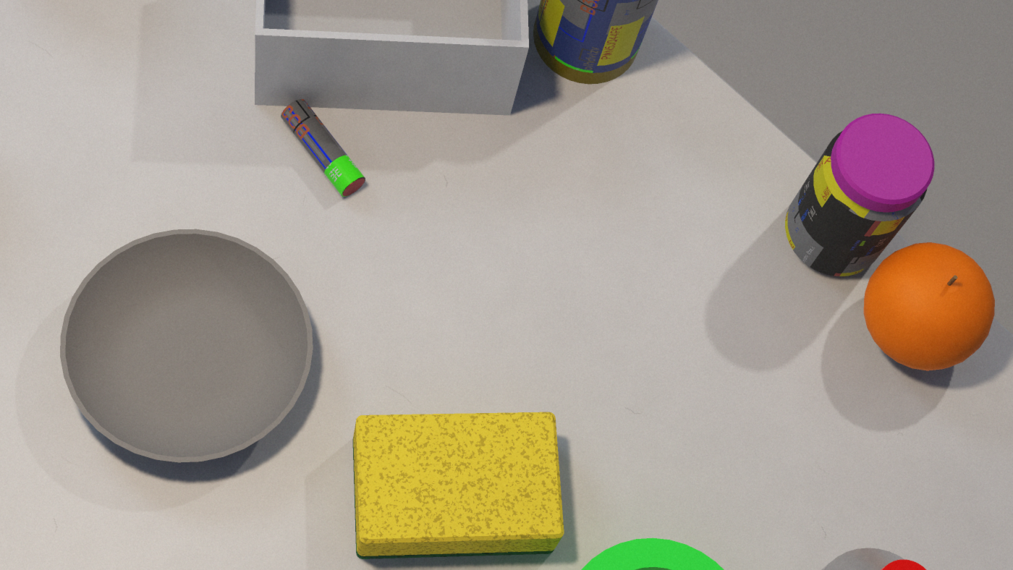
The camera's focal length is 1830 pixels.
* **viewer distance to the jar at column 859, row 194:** 1048 millimeters
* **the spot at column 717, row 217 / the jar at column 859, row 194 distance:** 124 millimeters
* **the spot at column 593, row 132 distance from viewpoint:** 1163 millimeters
